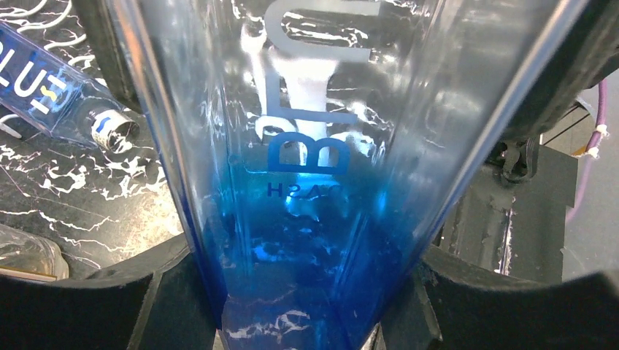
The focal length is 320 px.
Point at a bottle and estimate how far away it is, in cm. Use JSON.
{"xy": [50, 94], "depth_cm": 26.0}
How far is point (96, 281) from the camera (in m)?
0.064
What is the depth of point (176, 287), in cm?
8.2
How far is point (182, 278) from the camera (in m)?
0.087
